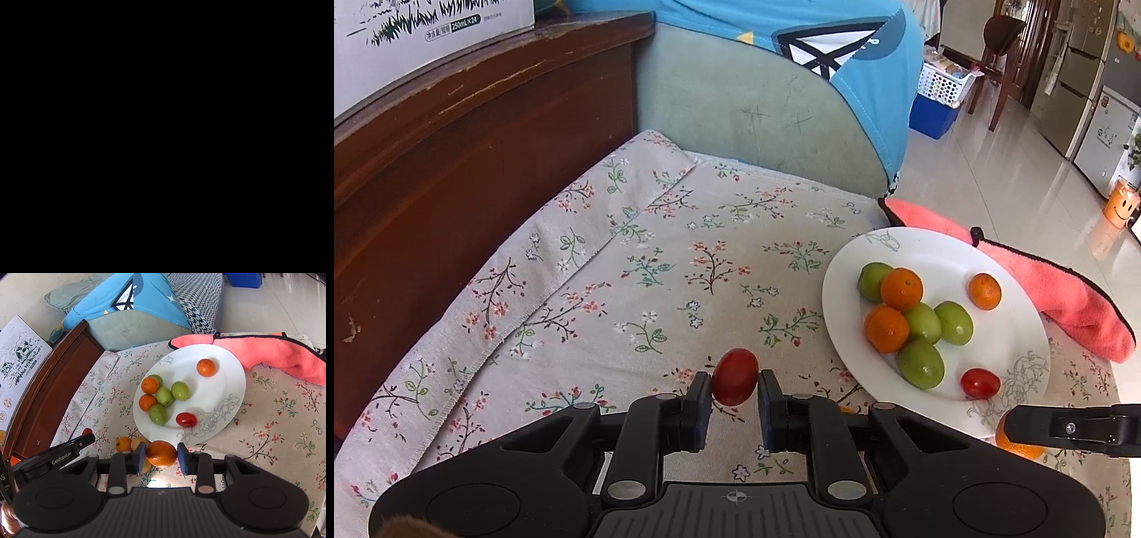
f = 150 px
> How much distance separates the camera from the small orange at (162, 454)? Use centimeters. Roughly is fine.
13 cm
> depth from camera for the white plate at (230, 378)
Use centimeters. Roughly is fine.
21 cm
> How far is the pink towel at (264, 354) from me, looking through this camera? Use centimeters. Roughly is fine.
18 cm
> Less than 30 cm between the lens and the surface at (207, 322)? True or false?
false
> In this image, which is closer: the surface at (108, 420) or the surface at (148, 478)?
the surface at (148, 478)
> Farther one, the surface at (185, 438) or the surface at (259, 451)?
the surface at (185, 438)
